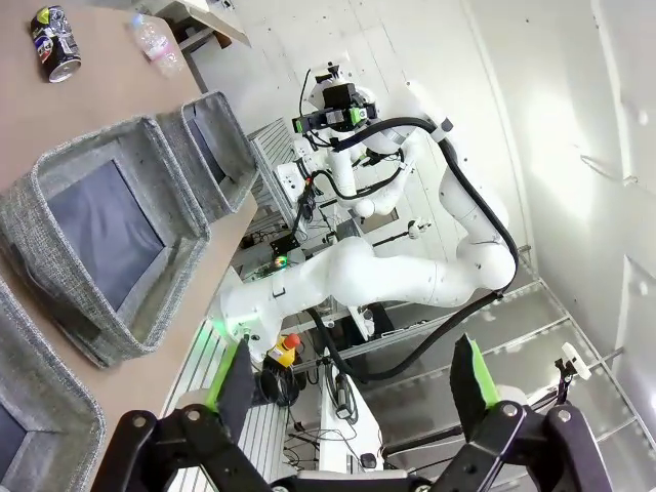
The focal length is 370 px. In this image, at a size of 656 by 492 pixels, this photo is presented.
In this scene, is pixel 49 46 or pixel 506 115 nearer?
pixel 49 46

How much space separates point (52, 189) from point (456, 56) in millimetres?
3457

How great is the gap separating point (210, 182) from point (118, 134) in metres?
0.197

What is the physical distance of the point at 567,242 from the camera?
107.44 inches

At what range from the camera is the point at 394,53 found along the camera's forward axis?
301.8cm

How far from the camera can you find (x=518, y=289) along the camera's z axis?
3467 mm

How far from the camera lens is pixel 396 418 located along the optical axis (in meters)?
2.886

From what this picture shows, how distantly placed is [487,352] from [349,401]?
2.321m

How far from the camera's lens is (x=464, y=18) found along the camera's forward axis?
108.93 inches

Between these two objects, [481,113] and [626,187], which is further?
[481,113]

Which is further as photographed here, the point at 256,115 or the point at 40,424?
the point at 256,115

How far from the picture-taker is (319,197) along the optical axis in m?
2.495

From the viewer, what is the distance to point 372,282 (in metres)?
0.791

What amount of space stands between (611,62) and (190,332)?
82.69 inches

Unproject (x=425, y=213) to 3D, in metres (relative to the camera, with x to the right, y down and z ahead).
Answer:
(0.937, -0.398, 3.653)

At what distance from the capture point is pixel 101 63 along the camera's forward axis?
48.5cm

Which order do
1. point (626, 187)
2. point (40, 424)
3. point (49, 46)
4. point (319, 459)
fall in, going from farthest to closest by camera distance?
point (626, 187)
point (319, 459)
point (49, 46)
point (40, 424)

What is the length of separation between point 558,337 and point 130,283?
332.0 cm

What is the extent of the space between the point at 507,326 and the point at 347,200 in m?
2.243

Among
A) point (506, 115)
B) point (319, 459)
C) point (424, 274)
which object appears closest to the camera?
point (424, 274)

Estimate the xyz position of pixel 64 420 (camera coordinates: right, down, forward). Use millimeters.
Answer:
(-238, 149, 244)

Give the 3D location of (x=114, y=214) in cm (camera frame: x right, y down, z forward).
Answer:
(-29.4, -5.2, 44.0)

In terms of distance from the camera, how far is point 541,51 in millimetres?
1949
